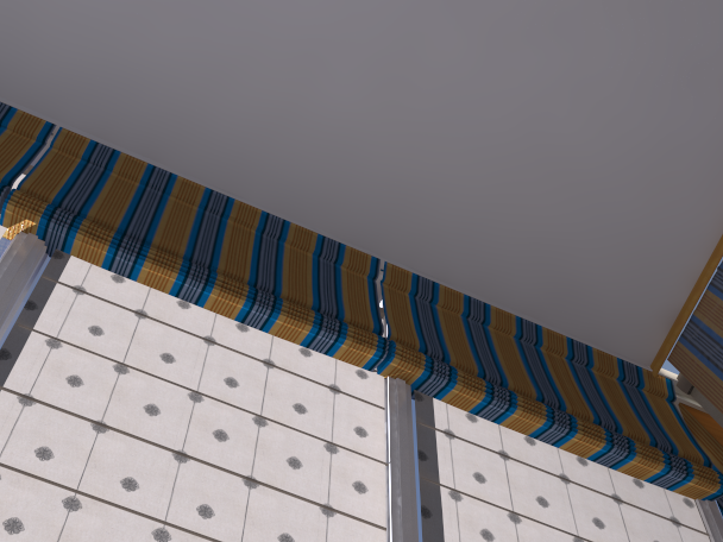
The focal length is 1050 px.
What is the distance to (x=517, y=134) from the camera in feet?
15.5

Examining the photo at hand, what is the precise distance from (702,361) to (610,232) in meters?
0.70

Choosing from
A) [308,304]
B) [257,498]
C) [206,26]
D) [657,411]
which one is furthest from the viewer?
[657,411]

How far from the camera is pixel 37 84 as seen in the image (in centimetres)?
447

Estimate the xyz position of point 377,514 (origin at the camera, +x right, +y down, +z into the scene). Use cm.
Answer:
(5, 80, 348)

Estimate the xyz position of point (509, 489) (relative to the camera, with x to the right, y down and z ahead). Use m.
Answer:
(0.54, 0.80, 3.92)

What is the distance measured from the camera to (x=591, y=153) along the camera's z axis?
15.7ft

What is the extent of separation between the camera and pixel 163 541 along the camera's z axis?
117 inches

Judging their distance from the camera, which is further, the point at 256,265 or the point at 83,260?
the point at 256,265

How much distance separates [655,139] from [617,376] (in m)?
1.10

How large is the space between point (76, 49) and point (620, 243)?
8.50 feet

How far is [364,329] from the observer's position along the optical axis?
165 inches

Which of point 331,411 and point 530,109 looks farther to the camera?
point 530,109

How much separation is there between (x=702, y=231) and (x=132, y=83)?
2680 mm

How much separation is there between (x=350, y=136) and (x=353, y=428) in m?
1.45

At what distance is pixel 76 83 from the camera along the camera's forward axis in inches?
177

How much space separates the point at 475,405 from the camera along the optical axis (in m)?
4.17

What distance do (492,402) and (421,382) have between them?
29cm

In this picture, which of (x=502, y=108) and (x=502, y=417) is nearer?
(x=502, y=417)

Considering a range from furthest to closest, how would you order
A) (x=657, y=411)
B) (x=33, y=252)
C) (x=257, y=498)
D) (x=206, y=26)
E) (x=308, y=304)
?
1. (x=657, y=411)
2. (x=206, y=26)
3. (x=308, y=304)
4. (x=33, y=252)
5. (x=257, y=498)

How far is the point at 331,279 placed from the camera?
14.7 feet

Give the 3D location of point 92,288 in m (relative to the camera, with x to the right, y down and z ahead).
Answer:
(-0.98, 0.06, 3.79)

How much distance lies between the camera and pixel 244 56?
4.52 metres
